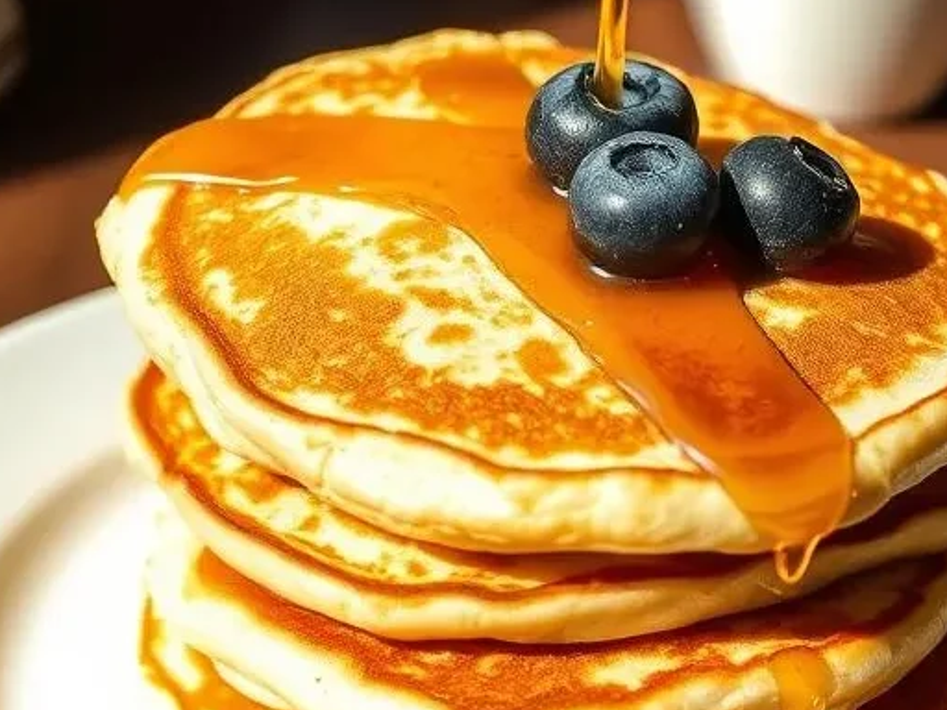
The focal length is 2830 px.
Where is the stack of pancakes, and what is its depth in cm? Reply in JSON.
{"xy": [570, 526], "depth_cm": 28.9}
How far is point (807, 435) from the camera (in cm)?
29.2
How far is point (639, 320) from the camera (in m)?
0.305
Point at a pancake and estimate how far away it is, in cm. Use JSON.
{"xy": [500, 372], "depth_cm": 30.4}
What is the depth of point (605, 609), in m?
0.296
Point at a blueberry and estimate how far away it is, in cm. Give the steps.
Position in the image: (598, 122)
Opposite edges: (526, 137), (688, 93)
Size in the image = √((688 − 526)² + (137 − 93)²) = 168 px
True size ≈ 1.9 cm
Distance from the camera = focal length × true size ÷ size in the image = 2830 × 1.9 ÷ 168 = 32.0 cm
